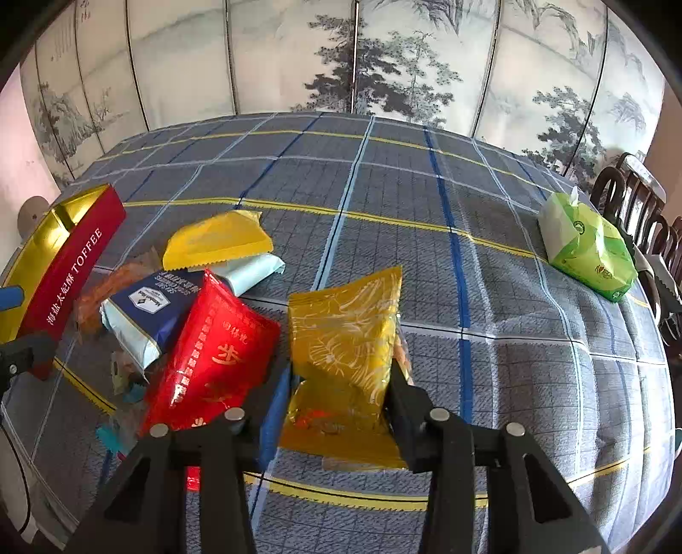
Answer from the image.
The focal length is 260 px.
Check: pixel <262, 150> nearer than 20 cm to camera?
no
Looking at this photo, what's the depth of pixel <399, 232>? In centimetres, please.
22.0 cm
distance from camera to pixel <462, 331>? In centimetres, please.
16.3 cm
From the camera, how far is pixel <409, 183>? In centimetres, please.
27.4 cm
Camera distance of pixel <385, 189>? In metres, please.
0.262 m
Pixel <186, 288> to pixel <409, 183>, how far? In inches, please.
10.0 in
